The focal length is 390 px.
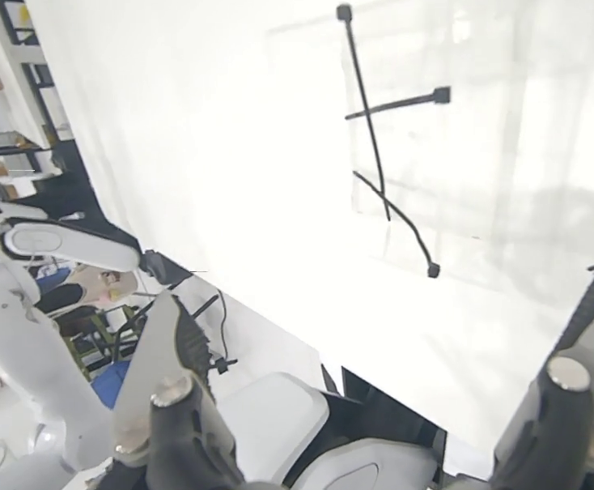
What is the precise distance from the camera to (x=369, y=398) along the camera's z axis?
84.3 cm

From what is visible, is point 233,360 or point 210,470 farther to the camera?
point 233,360

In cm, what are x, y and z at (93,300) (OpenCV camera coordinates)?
(-134.6, 39.5, 285.7)

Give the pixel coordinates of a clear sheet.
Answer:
(493, 53)

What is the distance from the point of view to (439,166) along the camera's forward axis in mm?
164

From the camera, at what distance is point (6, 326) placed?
602 mm

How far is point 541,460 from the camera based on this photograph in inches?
2.19

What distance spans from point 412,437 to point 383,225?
71.6cm

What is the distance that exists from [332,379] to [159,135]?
0.784m

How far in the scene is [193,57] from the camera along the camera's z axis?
321 mm

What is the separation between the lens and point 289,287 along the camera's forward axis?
312 millimetres

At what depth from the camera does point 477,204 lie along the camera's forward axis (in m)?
0.153

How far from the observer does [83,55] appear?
0.539 meters

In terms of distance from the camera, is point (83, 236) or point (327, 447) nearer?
point (327, 447)

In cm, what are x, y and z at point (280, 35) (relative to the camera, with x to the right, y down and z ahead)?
(-0.5, -12.1, 22.9)

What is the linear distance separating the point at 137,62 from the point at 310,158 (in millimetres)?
267

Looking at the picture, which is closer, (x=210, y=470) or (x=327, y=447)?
(x=210, y=470)

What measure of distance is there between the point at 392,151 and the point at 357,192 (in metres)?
0.036
